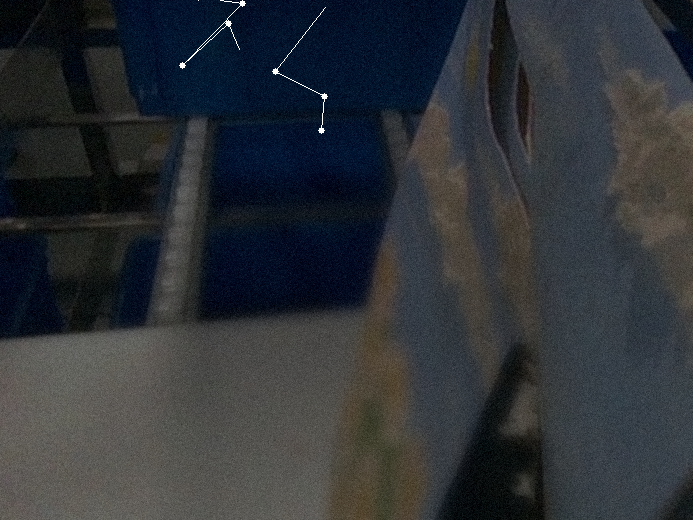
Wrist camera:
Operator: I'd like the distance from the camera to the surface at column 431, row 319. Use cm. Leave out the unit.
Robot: 15.3
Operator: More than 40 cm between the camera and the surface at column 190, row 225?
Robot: yes
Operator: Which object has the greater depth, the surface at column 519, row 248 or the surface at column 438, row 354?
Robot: surface at column 438, row 354
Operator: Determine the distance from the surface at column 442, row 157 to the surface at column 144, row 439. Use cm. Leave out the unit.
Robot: 45.1
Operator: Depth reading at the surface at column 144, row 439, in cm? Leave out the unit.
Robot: 57.6
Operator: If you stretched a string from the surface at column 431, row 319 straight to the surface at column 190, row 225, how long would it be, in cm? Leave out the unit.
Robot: 69.9
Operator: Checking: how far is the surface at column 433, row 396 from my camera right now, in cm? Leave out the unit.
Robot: 14.4
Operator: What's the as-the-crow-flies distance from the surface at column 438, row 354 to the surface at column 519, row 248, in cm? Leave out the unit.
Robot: 4.3
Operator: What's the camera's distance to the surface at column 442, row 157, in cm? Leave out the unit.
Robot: 17.2
